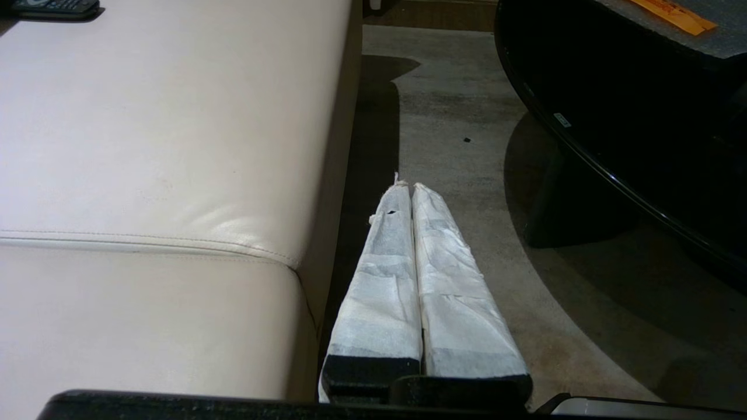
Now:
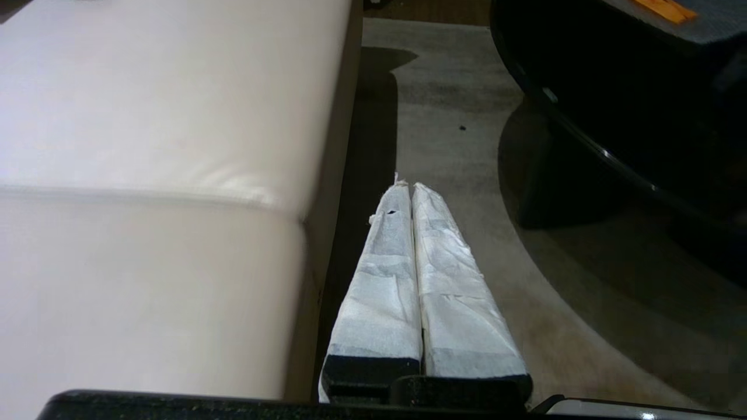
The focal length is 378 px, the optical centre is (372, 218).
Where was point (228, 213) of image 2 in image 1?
[216, 261]
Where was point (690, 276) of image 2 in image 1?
[708, 296]
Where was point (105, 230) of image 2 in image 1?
[81, 284]
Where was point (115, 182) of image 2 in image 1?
[95, 227]
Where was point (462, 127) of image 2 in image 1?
[466, 139]
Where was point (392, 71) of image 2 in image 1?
[394, 80]
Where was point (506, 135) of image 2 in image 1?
[512, 147]
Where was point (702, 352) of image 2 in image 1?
[724, 379]
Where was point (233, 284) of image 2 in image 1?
[220, 348]
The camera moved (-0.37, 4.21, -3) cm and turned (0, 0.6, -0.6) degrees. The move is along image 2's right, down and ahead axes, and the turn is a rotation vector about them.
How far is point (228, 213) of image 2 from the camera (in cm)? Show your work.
Match in image 1: (216, 261)
Lens distortion: small
With the camera's turn undone = (216, 261) rotated by (0, -0.6, 0.6) degrees = (211, 260)
Parallax in y = 260 - 213 = 47 px
Pixels from centre = 260 - 218 = 42 px
Depth = (focal length * move down - pixels from centre * move ahead) / parallax = (378 * 4.21 - 42 * (-3)) / 47 = (1591.38 - (-126)) / 47 = 1717.38 / 47 = 36.5 cm
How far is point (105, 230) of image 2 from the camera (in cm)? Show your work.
Match in image 1: (81, 284)
Lens distortion: small
With the camera's turn undone = (81, 284) rotated by (0, -0.6, 0.6) degrees = (74, 281)
Parallax in y = 281 - 230 = 51 px
Pixels from centre = 281 - 218 = 63 px
Depth = (focal length * move down - pixels from centre * move ahead) / parallax = (378 * 4.21 - 63 * (-3)) / 51 = (1591.38 - (-189)) / 51 = 1780.38 / 51 = 34.9 cm
